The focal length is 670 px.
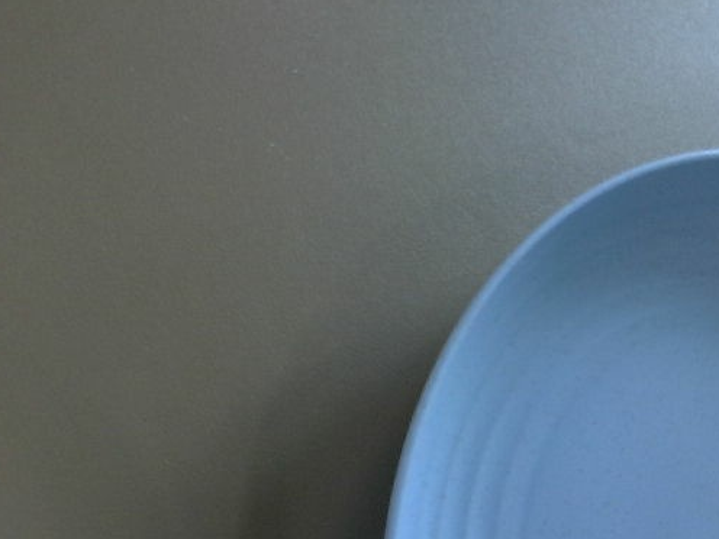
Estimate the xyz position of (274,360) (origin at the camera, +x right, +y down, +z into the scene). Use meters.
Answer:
(-0.021, 0.023, 0.168)

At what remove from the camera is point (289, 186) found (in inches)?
7.03

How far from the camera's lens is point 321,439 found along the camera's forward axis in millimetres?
167

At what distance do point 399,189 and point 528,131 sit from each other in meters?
0.046

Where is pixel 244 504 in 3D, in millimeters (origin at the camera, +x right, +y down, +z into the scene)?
(-28, 56, 159)

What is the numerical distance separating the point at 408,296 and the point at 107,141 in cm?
8.6

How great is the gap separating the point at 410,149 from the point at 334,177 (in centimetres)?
2.4

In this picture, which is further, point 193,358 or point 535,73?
point 535,73

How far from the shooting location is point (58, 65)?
16.9cm

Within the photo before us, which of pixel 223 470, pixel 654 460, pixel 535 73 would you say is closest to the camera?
pixel 223 470

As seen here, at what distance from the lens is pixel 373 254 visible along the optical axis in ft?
0.594

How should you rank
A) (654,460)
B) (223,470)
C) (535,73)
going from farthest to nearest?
1. (535,73)
2. (654,460)
3. (223,470)

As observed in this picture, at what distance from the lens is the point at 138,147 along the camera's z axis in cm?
17.0

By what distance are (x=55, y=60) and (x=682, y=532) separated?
0.207 metres

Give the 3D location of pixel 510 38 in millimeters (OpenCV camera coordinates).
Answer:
(46, -70, 206)

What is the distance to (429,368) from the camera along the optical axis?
0.586 feet

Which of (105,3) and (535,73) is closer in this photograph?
(105,3)

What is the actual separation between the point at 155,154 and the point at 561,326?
4.55 inches

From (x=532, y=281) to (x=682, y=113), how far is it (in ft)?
0.294

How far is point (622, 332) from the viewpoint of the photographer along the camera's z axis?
19.0 centimetres

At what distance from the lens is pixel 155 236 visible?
0.167 metres

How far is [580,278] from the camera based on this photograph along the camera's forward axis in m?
0.183
